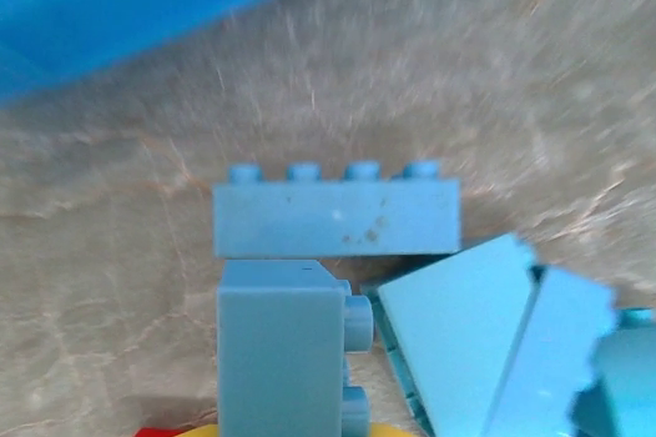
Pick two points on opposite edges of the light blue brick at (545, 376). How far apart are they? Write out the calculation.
Actual size ~ 2.1 cm
Edges: (509, 364), (582, 389)
Size in pixels = sqrt((582 - 509)**2 + (389 - 364)**2) = 77 px
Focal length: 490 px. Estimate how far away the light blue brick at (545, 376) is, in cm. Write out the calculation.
Depth = focal length * actual size / size in pixels = 490 * 2.1 / 77 = 13.4 cm
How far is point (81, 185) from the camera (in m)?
0.157
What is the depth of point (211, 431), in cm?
8.8
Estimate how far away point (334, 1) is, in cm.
15.7
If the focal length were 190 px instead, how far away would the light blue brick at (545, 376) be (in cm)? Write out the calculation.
Depth = focal length * actual size / size in pixels = 190 * 2.1 / 77 = 5.2 cm
